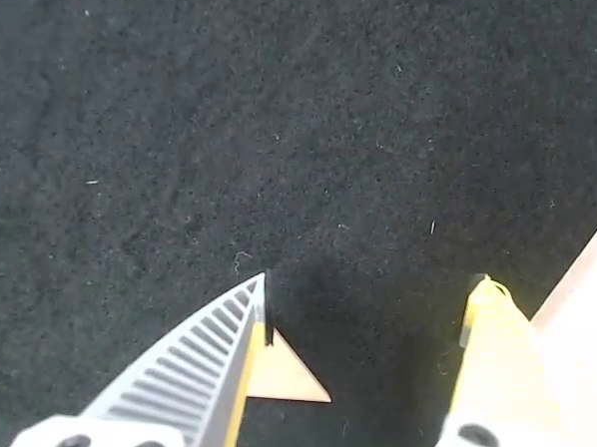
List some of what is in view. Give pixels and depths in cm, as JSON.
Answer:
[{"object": "small tan triangle", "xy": [286, 377], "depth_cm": 14.7}]

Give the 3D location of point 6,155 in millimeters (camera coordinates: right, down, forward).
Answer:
(-90, -21, 139)

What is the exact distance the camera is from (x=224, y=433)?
0.089 m

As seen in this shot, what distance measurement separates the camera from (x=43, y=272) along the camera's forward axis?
14.2 cm

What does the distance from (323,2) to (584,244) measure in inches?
4.91

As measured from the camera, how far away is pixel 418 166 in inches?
6.13

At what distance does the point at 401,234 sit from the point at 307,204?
3.4 cm

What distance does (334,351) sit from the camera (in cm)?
15.5

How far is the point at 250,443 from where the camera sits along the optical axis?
6.00 inches

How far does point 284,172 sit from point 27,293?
0.293 ft

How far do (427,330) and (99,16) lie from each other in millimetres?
149

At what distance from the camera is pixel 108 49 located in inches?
5.58

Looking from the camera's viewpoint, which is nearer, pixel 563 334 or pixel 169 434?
pixel 169 434

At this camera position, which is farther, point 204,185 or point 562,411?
point 204,185

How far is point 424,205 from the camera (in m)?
0.157

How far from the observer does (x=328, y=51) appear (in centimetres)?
15.1

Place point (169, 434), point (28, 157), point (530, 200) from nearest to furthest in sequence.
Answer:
point (169, 434) < point (28, 157) < point (530, 200)

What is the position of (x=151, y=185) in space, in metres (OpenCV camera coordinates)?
(-0.047, -0.012, 0.145)
